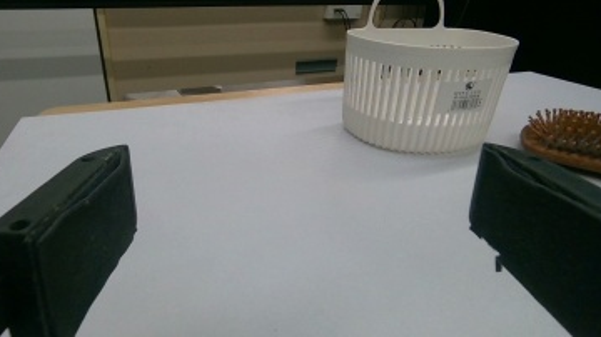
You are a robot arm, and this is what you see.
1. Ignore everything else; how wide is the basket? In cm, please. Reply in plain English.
Just about 15.1 cm.
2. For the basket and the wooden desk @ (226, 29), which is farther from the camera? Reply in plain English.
The wooden desk is more distant.
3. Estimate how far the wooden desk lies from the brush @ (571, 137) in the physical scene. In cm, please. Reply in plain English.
That's roughly 130.1 cm.
